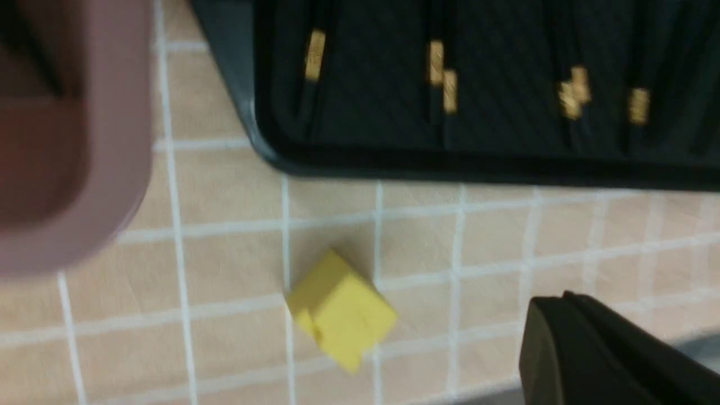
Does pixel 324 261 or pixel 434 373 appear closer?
pixel 324 261

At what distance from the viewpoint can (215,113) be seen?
223mm

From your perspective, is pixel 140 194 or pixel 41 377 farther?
pixel 41 377

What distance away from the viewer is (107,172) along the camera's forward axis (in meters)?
0.134

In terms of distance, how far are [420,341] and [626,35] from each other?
20.1cm

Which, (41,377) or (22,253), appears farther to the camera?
(41,377)

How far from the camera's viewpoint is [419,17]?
0.241 m

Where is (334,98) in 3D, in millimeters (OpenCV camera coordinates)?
(-13, -51, 235)

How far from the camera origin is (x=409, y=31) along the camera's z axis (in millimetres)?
241

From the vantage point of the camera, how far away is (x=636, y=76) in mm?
283

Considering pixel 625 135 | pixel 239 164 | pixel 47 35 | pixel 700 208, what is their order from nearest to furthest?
pixel 47 35 < pixel 239 164 < pixel 625 135 < pixel 700 208

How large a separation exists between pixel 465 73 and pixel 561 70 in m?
0.055

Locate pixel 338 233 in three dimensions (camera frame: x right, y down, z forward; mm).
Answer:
(-12, 12, 256)

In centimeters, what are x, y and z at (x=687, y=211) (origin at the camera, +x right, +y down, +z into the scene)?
(21.6, 0.2, 34.0)

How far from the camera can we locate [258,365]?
0.848ft

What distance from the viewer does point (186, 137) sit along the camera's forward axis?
0.222 metres

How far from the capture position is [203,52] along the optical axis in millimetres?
216

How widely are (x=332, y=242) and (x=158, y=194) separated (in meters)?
0.084

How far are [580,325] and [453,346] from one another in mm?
207

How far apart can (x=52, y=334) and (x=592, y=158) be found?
0.285m

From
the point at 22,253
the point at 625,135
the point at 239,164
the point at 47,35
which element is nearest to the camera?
the point at 22,253

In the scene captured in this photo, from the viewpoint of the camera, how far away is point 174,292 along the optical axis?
0.769ft

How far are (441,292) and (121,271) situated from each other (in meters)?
0.165
